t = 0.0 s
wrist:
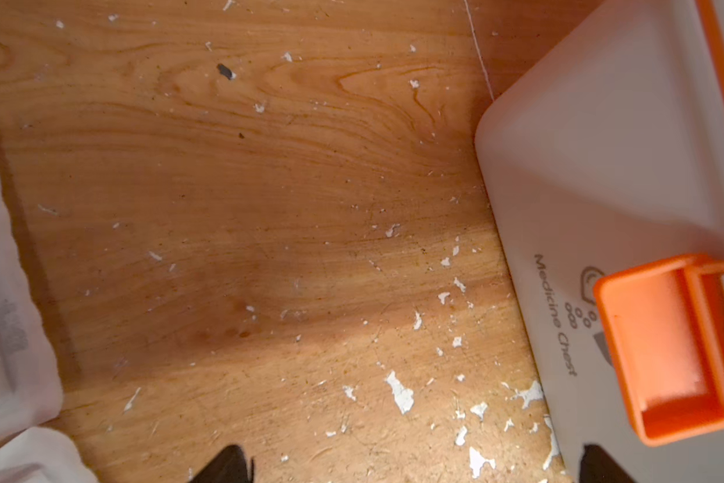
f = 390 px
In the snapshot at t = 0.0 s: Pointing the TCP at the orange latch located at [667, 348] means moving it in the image up.
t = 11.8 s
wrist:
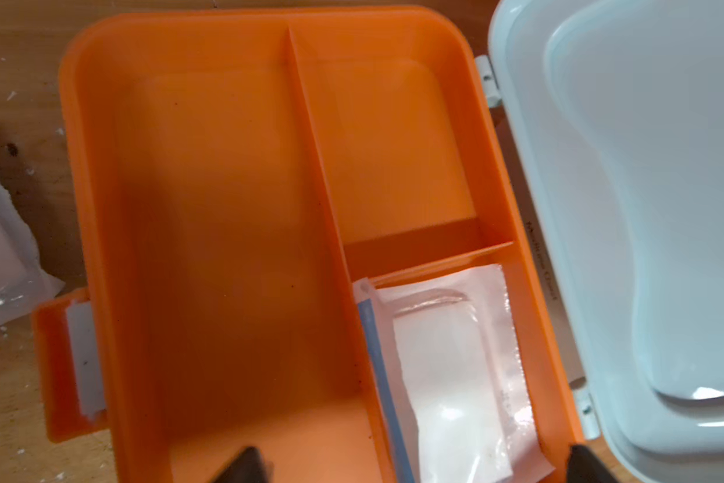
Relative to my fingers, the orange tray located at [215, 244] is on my left.
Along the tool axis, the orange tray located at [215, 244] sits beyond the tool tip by 7.6 centimetres.
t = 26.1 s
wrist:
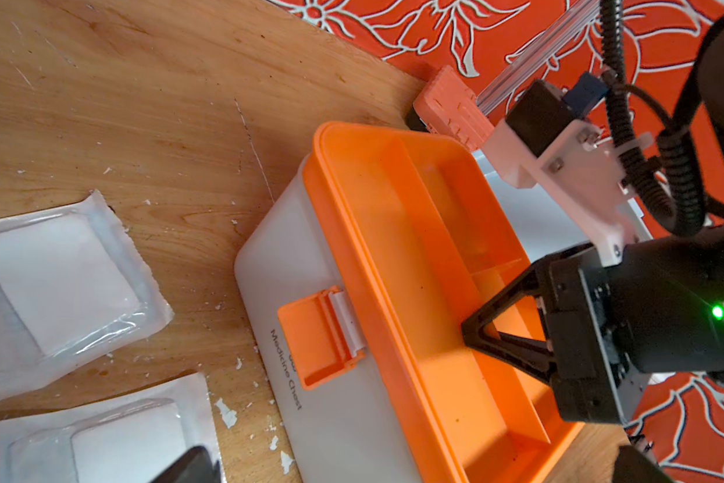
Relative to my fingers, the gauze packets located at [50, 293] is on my left.
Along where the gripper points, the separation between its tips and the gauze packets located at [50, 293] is 13.0 centimetres.
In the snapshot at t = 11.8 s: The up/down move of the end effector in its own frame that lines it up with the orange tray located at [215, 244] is 1.8 centimetres up.
